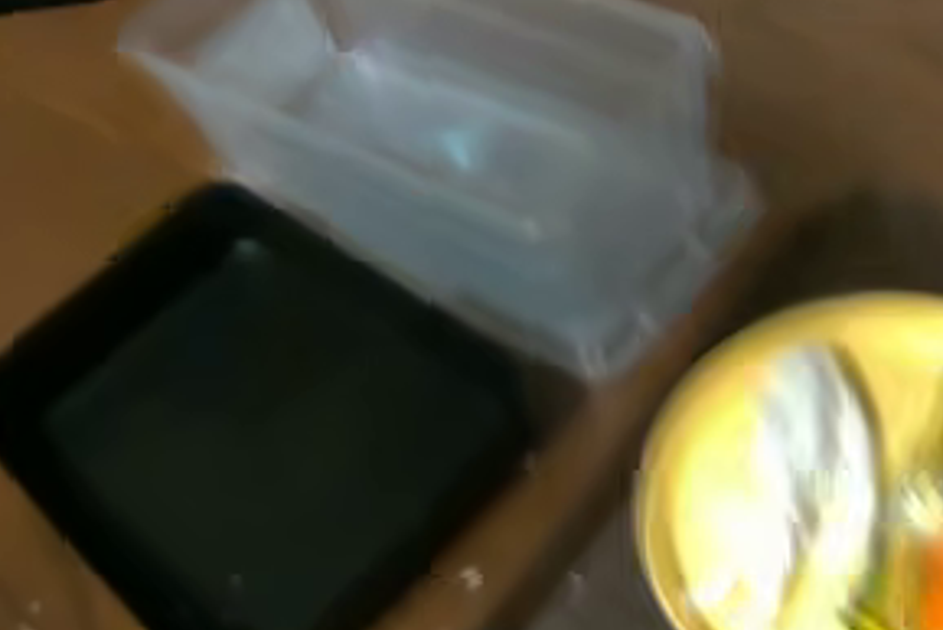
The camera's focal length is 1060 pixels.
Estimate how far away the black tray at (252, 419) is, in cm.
49.9
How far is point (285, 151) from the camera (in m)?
0.531
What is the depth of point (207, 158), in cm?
66.1
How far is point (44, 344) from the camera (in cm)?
55.0
